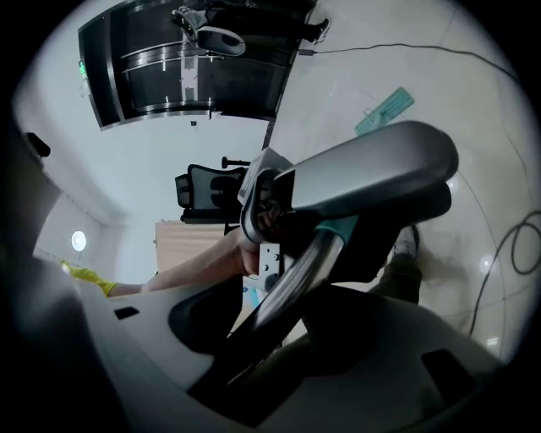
farthest of the spot at [170, 254] and the spot at [193, 198] ... spot at [170, 254]
deeper object, the spot at [212, 178] vs the spot at [186, 256] ... spot at [186, 256]
the spot at [170, 254] to the spot at [189, 249] straight line (m) ... 0.4
front-most of the spot at [210, 180], the spot at [195, 246] ... spot at [210, 180]
depth to the spot at [189, 249] (m) ... 1.6
Euclidean distance the spot at [193, 198] to the spot at [195, 246] (m) ... 0.8
